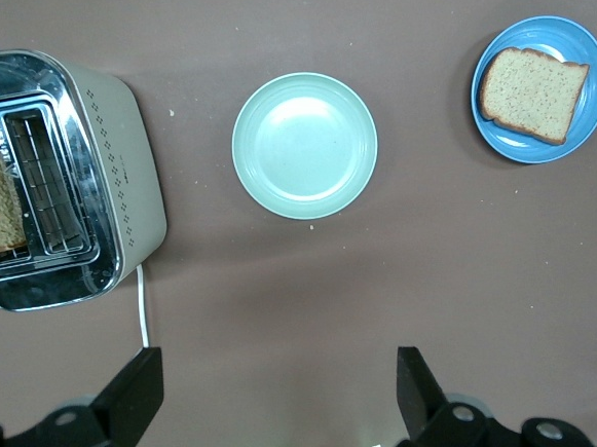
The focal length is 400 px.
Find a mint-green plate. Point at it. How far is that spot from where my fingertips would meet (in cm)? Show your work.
Where the fingertips would meet: at (281, 355), depth ≈ 16.4 cm
Mint-green plate: at (303, 145), depth ≈ 56.3 cm
Forward = object depth - fingertip depth = 56.3 - 16.4 = 39.9 cm
Right of the fingertips ≈ 0.6 cm
Down from the fingertips ≈ -14.6 cm
Distance = √(forward² + right² + down²) = √(39.9² + 0.6² + (-14.6)²) = 42.5 cm
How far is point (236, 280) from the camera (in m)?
0.598
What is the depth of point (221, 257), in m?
0.591
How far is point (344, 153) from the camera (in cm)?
56.6
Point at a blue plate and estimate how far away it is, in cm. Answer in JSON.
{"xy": [590, 119], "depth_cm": 56.8}
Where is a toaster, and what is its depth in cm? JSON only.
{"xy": [123, 190], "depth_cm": 42.7}
